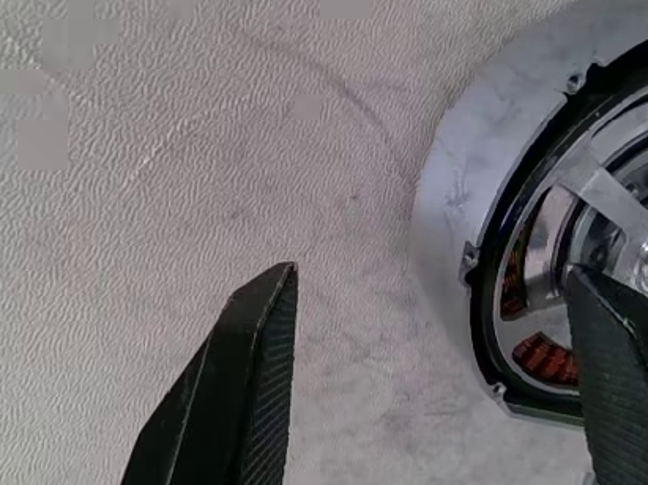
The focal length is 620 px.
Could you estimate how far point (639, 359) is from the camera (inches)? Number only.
3.0
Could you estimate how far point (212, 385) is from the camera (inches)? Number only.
3.0
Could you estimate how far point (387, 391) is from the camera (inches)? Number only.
6.1
